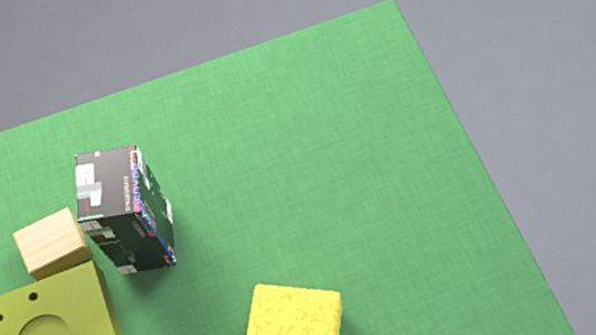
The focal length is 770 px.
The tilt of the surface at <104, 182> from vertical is 90°.
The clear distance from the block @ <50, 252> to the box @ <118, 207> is 2.1 cm.
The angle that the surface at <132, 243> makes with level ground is 90°.
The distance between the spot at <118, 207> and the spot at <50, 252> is 10.6 cm.
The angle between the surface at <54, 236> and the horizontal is 0°.
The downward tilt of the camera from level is 62°.
